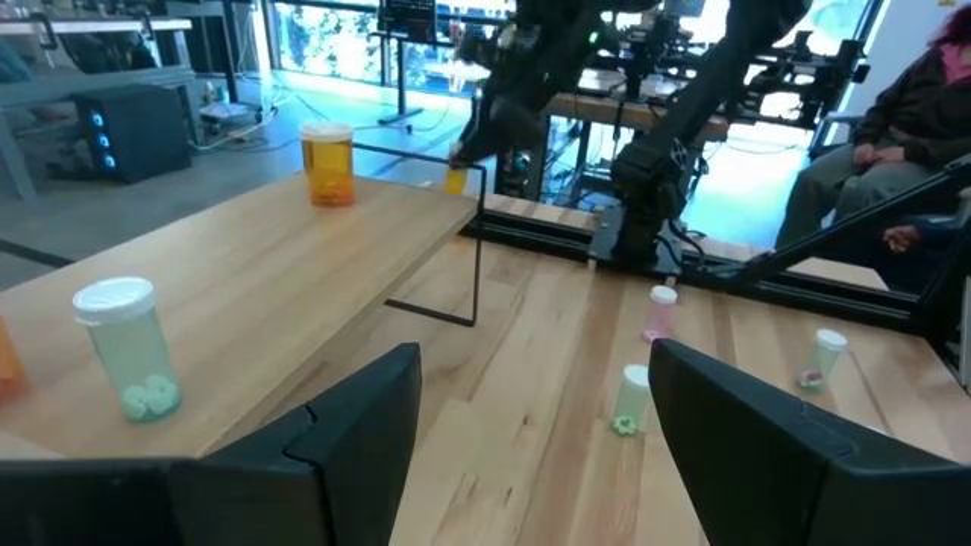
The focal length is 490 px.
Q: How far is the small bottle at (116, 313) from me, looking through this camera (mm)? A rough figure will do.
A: 197 millimetres.
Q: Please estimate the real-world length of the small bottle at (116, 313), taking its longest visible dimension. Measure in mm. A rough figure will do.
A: 65 millimetres.
